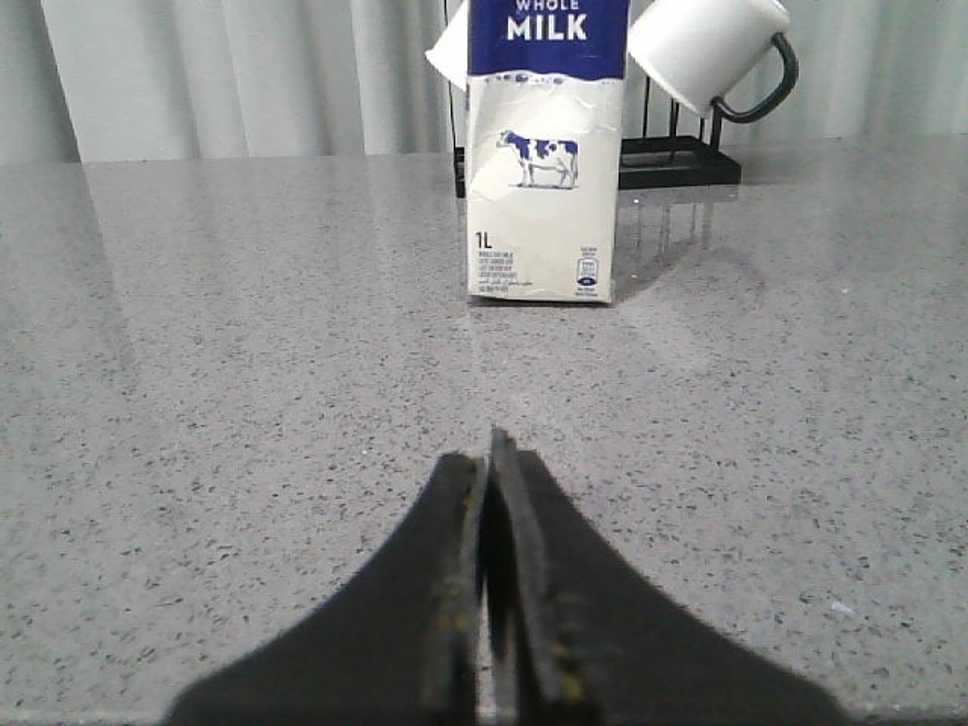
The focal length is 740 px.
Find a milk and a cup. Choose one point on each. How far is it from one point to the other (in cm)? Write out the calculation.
Milk: pixel (546, 68), depth ≈ 33.2 cm
Cup: pixel (693, 46), depth ≈ 51.9 cm
Gap across the image ≈ 14.2 cm
Depth gap = 51.9 − 33.2 = 18.7 cm
Straight-line distance = √(gap across the image² + depth gap²) = √(14.2² + 18.7²) = 23.5 cm
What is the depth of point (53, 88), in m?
0.73
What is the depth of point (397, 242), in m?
0.49
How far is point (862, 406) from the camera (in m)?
0.28
